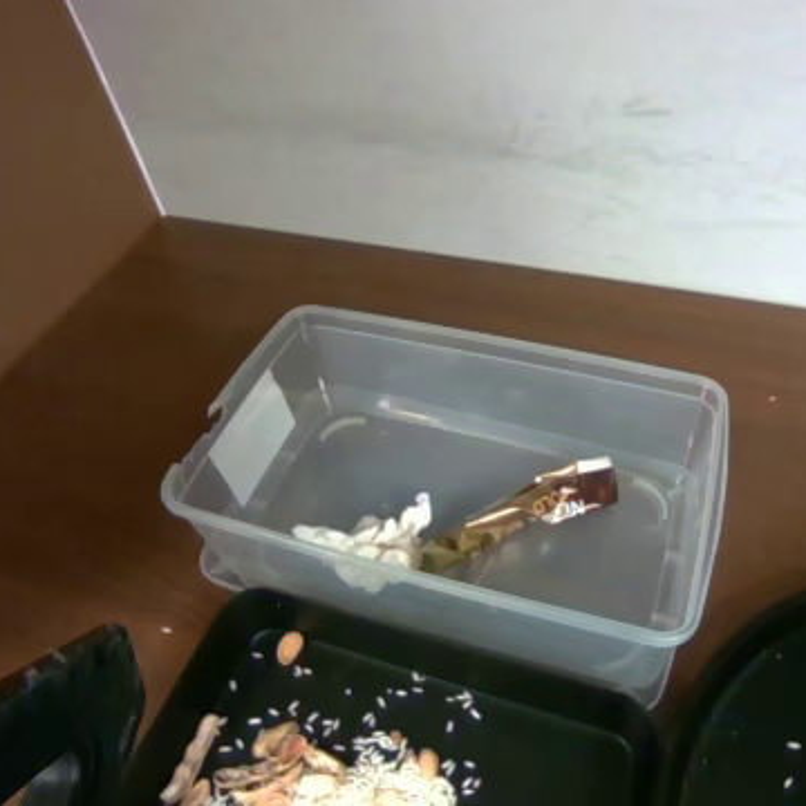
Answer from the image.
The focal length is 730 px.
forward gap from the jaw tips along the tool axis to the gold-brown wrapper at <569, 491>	35 cm
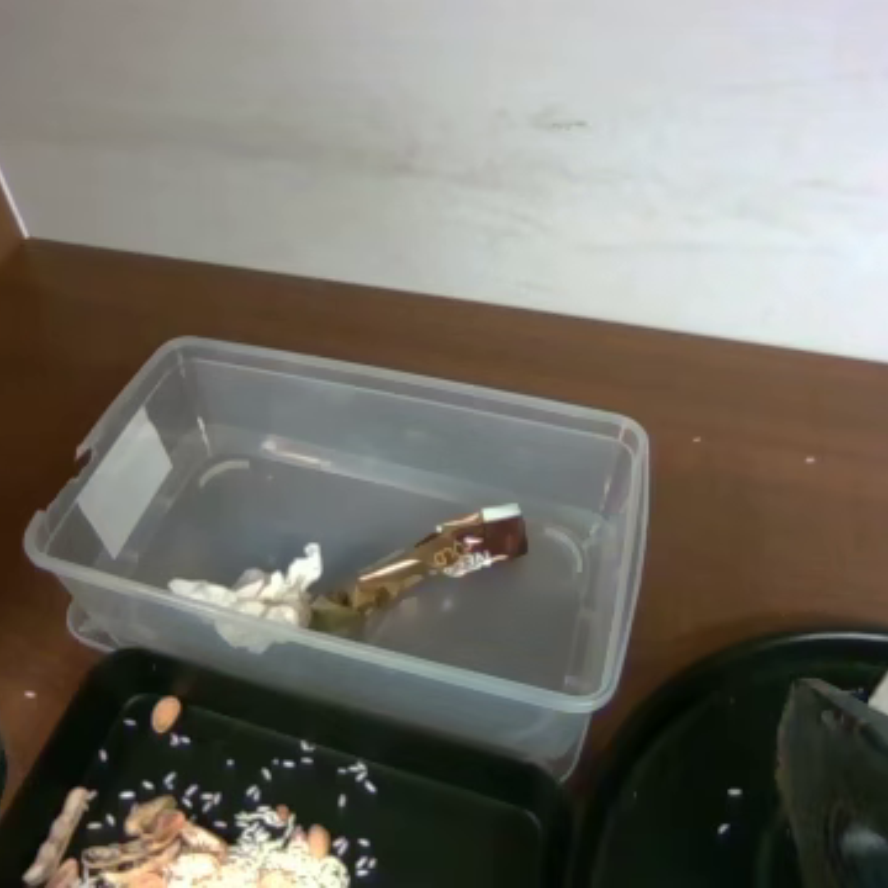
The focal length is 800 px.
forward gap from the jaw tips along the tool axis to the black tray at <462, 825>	22 cm
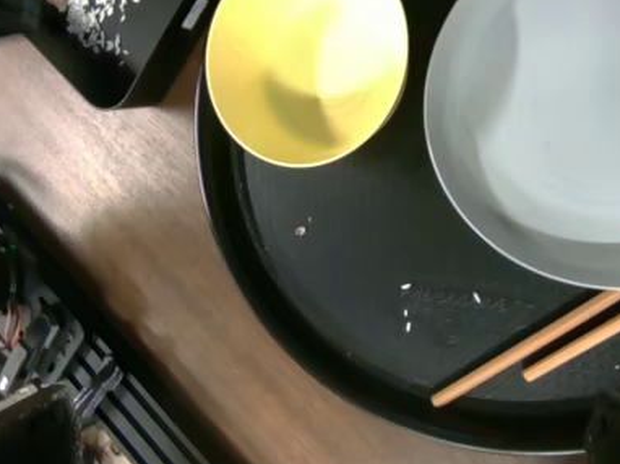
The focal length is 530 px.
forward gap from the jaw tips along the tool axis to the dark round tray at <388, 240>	22 cm
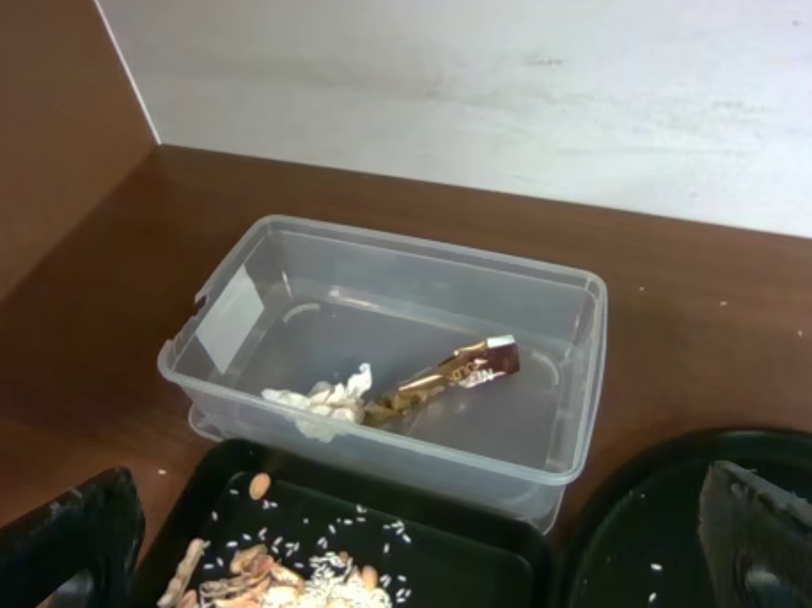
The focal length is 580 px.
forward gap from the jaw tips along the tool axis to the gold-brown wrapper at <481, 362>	35 cm
